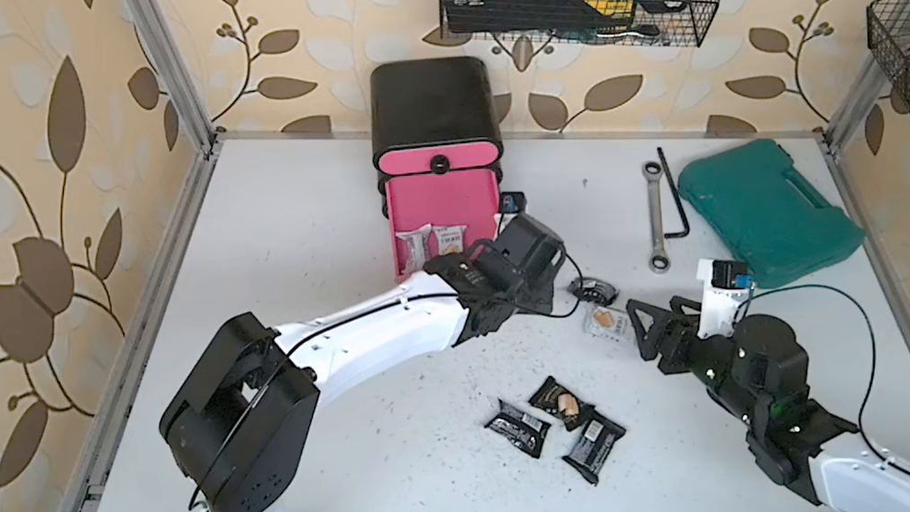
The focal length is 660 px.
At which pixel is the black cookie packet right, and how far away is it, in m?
(589, 451), 0.856 m
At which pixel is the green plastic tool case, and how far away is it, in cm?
(776, 224), 108.5 cm
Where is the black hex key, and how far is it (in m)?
(659, 150), 1.200 m
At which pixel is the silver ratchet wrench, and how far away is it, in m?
(659, 263), 1.047 m
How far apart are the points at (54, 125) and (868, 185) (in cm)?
129.9
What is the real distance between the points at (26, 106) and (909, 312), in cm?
128.8
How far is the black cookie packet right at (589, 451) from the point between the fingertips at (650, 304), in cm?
20.5
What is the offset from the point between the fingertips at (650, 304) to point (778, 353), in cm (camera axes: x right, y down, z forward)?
7.0, 1.5, -21.4
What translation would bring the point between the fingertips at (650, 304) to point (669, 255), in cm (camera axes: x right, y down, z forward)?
8.5, -4.6, 20.6
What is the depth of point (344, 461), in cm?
87.9
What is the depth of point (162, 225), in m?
1.153
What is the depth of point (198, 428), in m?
0.485
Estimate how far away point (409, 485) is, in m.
0.847
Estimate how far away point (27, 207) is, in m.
0.804
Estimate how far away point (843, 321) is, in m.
0.717
